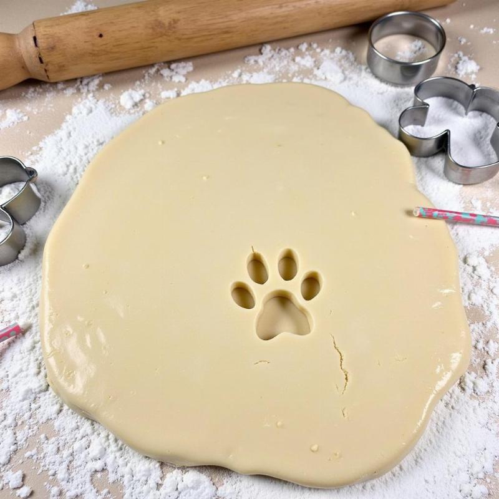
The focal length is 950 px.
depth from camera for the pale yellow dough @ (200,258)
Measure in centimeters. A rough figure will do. approximately 59 cm
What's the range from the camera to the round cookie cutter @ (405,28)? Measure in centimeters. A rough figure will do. approximately 71 cm
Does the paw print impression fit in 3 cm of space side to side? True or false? false
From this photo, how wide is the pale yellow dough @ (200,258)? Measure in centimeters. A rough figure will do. approximately 26 cm
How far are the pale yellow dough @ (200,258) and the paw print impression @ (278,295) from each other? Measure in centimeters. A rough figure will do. approximately 5 cm
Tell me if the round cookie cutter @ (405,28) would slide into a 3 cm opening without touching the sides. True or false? false
